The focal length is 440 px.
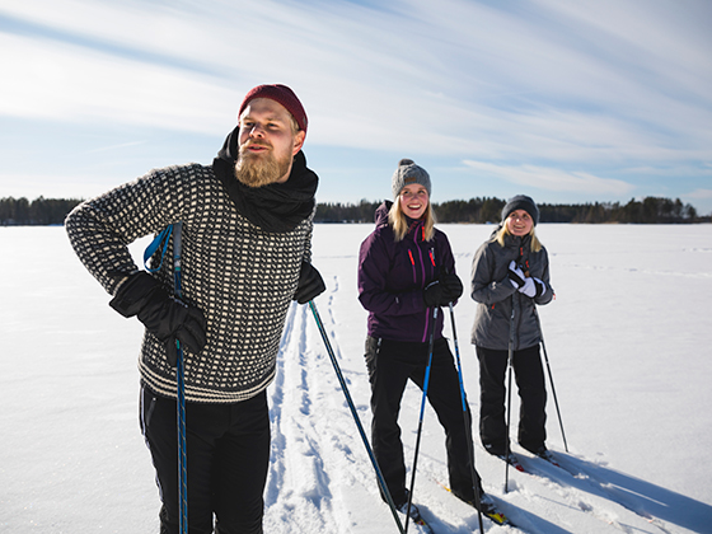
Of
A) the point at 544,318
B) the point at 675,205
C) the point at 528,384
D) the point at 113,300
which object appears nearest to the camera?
the point at 113,300

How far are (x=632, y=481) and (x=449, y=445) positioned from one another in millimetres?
1378

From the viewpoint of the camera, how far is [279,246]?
176 centimetres

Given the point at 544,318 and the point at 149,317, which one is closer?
the point at 149,317

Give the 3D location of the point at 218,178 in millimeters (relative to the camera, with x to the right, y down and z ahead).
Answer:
(-504, -322, 1592)

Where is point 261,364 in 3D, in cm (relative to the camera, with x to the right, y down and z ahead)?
(-39, 40, 182)

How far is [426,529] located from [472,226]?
5359 cm

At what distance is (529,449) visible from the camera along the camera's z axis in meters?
3.46

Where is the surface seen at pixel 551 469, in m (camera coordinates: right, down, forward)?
(1.40, 1.46, 3.23)

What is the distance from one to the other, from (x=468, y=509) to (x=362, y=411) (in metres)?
1.46

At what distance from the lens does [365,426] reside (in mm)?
3725

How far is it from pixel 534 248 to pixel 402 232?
1.39 meters

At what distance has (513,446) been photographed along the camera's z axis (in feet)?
11.6

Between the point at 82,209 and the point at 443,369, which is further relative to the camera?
the point at 443,369

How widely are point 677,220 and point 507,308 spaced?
82.0 metres

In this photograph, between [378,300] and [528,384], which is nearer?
[378,300]

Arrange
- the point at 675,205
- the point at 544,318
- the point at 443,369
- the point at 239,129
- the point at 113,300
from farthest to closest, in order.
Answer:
1. the point at 675,205
2. the point at 544,318
3. the point at 443,369
4. the point at 239,129
5. the point at 113,300

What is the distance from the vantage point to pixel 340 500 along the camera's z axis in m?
2.76

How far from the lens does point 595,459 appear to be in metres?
3.37

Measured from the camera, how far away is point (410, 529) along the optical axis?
2.55 metres

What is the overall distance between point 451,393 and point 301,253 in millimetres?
1455

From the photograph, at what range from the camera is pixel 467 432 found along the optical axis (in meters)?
2.71

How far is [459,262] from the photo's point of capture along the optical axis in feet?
53.4
